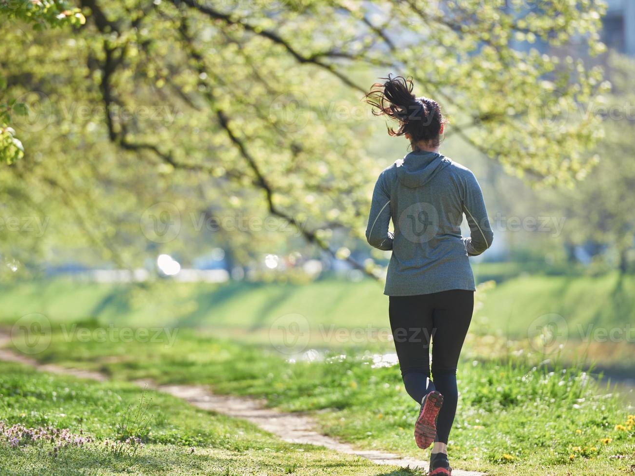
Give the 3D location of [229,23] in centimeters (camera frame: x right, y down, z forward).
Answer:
(-135, -327, 2350)

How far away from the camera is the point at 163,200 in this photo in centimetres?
4292

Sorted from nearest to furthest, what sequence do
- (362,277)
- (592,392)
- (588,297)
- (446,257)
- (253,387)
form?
(446,257) < (592,392) < (253,387) < (588,297) < (362,277)

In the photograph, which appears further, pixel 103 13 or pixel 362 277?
pixel 362 277

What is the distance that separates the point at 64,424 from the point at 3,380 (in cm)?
466

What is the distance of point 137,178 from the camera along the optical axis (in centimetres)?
4299

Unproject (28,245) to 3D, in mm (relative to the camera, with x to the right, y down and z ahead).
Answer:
(-9155, 223, 48813)

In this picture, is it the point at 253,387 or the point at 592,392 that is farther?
the point at 253,387

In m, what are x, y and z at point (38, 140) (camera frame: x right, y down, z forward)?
(-5.86, -2.06, 32.40)

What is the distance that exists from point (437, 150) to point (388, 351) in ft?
38.6

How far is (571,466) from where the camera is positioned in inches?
447

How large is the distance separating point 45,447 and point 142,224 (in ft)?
120

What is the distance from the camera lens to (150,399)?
48.6ft

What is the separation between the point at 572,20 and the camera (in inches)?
849

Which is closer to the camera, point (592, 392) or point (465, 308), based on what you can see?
point (465, 308)

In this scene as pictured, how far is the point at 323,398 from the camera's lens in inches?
743

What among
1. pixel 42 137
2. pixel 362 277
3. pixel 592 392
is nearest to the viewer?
pixel 592 392

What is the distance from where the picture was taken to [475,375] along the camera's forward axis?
56.5 ft

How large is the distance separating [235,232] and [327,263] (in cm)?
3407

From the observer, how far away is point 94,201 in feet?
134

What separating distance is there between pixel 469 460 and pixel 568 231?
53.2 m

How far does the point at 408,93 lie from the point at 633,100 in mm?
47651

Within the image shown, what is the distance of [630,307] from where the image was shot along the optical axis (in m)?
55.9
